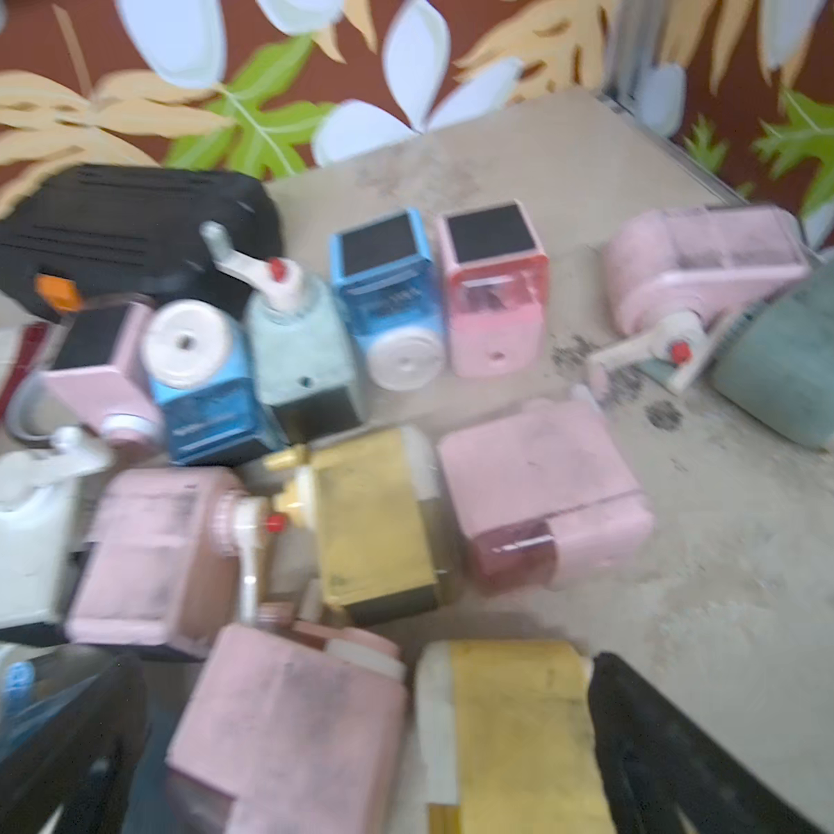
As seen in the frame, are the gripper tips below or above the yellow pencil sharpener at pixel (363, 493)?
The gripper tips appear below the yellow pencil sharpener at pixel (363, 493) in the frame.
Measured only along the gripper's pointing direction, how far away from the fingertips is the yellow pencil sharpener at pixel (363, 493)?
0.121 metres ahead.
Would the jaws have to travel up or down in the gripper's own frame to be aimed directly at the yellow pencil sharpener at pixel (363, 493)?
Move the gripper down.
